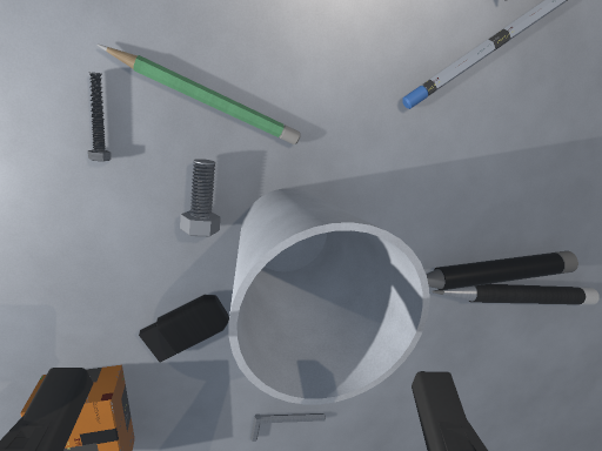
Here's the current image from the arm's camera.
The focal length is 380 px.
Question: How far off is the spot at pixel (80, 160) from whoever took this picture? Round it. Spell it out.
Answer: Twenty centimetres.

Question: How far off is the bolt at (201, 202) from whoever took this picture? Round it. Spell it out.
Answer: Twenty-one centimetres.

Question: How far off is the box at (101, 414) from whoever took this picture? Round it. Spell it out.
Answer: Twenty-two centimetres.

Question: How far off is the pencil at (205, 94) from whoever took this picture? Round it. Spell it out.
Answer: Twenty centimetres.

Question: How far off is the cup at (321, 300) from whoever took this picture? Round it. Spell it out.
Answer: Twenty-one centimetres.

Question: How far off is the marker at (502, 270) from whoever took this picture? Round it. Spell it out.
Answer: Twenty-seven centimetres.

